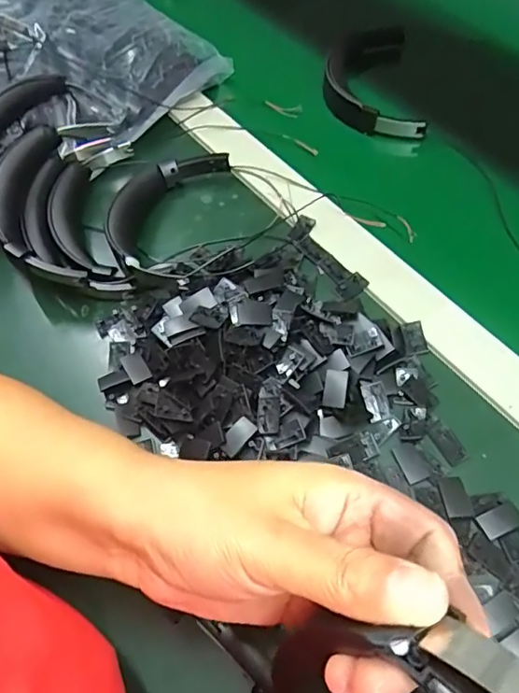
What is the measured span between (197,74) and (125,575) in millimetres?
476

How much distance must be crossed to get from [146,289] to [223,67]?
27.2 cm

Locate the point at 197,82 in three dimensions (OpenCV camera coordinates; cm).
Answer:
(-6.1, -26.0, 53.1)

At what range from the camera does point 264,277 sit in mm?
407

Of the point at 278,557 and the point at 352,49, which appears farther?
the point at 352,49

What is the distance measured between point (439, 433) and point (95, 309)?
27.4 centimetres

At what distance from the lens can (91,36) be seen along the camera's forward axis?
49.0 cm

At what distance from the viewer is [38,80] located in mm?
432

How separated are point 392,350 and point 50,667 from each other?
27.6 cm

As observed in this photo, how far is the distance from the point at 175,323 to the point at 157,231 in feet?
0.40

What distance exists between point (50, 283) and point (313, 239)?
0.21 m

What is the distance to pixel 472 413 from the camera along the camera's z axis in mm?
368

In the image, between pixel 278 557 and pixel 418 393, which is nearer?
pixel 278 557

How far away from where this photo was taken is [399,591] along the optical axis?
0.16 metres

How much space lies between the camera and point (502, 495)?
0.34 metres

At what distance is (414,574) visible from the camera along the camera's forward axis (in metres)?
0.16

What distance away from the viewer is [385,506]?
19.2 cm

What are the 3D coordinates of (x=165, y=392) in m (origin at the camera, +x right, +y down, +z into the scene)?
(-0.065, 0.032, 0.370)

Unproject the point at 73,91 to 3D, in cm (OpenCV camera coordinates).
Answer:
(-15.8, -21.7, 45.7)

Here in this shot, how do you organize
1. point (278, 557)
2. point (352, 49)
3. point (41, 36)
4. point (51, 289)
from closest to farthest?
1. point (278, 557)
2. point (51, 289)
3. point (41, 36)
4. point (352, 49)

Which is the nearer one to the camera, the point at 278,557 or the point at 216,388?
the point at 278,557

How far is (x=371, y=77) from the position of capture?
0.58 meters

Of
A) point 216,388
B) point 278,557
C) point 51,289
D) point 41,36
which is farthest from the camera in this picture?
point 41,36
